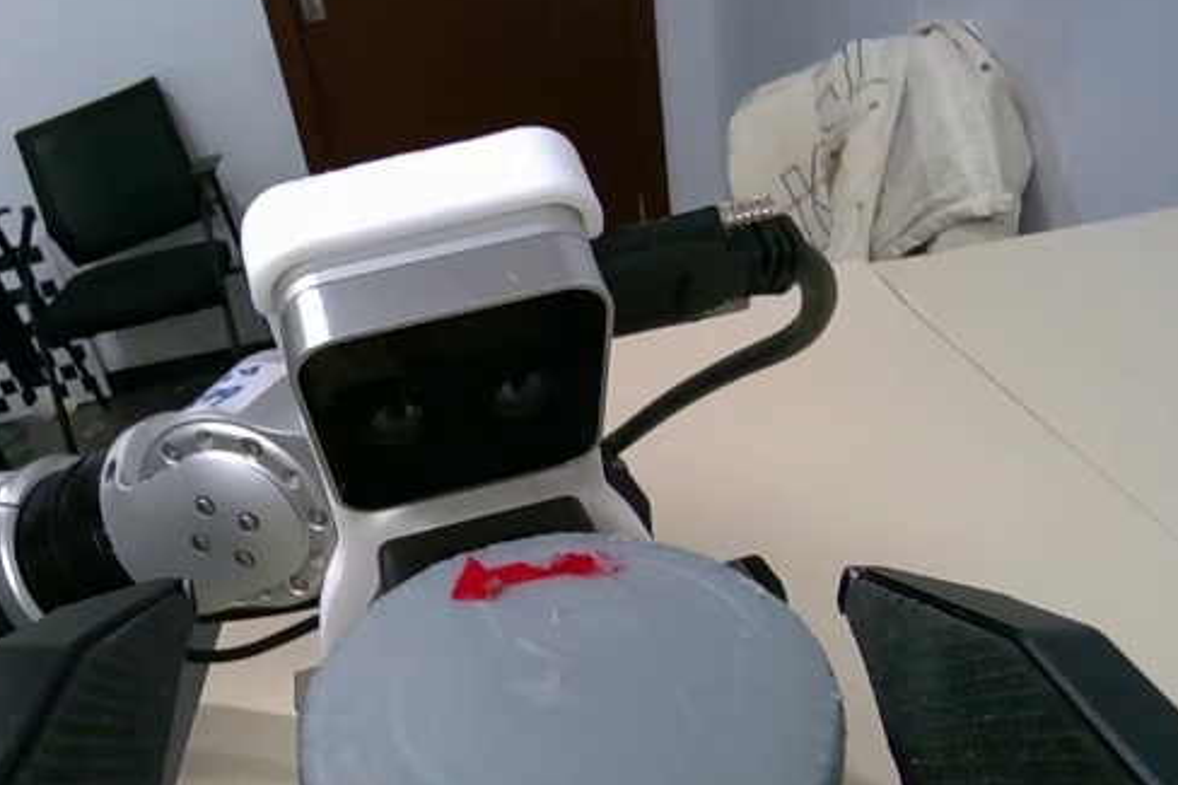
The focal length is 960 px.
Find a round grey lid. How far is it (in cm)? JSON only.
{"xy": [573, 774], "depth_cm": 7.0}
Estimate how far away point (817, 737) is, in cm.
7.3
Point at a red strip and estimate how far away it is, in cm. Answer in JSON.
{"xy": [481, 583], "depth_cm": 9.1}
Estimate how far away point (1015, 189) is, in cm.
99.4
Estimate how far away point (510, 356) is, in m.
0.123
